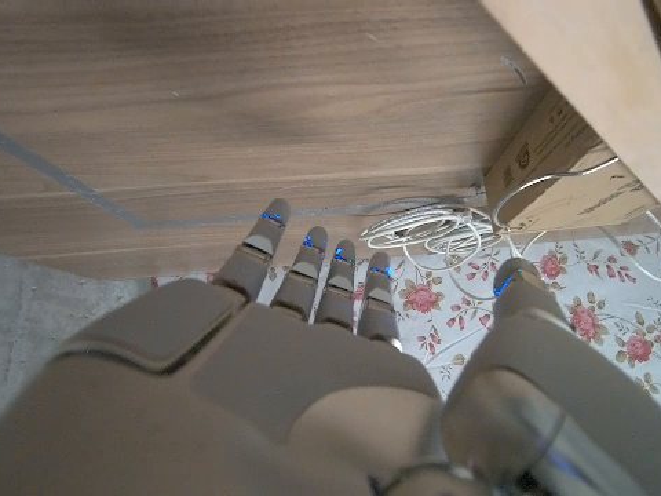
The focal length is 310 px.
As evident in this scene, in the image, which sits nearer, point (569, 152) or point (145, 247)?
point (569, 152)

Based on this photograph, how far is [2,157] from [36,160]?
21 mm

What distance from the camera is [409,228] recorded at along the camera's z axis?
47.0 cm

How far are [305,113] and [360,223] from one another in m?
0.236

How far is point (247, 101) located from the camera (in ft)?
0.715

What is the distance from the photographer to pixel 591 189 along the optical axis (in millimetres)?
232

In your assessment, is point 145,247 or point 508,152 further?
point 145,247

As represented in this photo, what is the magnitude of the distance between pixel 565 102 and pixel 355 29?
151mm

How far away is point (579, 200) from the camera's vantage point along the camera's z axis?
251 millimetres

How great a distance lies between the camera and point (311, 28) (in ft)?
0.561

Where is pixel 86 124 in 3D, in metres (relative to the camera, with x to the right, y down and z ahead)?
(-0.170, -0.080, 0.231)

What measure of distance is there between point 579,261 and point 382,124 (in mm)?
637

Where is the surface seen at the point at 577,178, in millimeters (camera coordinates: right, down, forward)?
(184, -48, 216)

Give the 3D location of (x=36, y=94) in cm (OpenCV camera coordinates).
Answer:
(-18.0, -8.7, 20.5)

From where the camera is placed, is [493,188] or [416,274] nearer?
[493,188]

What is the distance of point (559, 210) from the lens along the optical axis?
26.9cm

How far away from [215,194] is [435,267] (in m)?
0.474

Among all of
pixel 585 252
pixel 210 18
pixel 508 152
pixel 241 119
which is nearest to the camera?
pixel 210 18

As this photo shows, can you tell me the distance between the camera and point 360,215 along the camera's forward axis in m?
0.421

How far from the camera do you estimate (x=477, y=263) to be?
64.1 cm

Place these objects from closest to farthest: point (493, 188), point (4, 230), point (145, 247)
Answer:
point (493, 188), point (4, 230), point (145, 247)

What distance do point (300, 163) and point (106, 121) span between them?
14.4 centimetres

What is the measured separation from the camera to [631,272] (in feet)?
2.010
